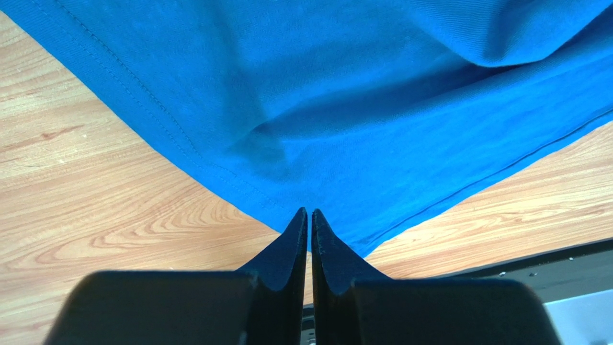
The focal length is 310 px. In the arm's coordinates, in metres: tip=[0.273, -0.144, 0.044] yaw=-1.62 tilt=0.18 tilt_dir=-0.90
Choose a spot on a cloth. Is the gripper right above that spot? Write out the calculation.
Cloth: pixel (358, 108)
Where the gripper would land: (301, 164)
Error right in the image ~ 0.027 m
Error up in the image ~ 0.038 m
Image right, in the arm's axes = (cos(yaw), sin(yaw)) = (cos(-1.62), sin(-1.62)) = (-0.049, -0.999)
Image up, in the arm's axes = (-sin(yaw), cos(yaw)) = (0.999, -0.049)
Move = error right * image right + error up * image up = 0.027 * (-0.049, -0.999) + 0.038 * (0.999, -0.049) = (0.037, -0.029) m
Target = tip + move = (0.273, -0.144) + (0.037, -0.029) = (0.310, -0.173) m
Distance to move = sqrt(0.037**2 + (-0.029)**2) = 0.047 m
Lined up (within 0.02 m)? 0.047 >= 0.02, so no
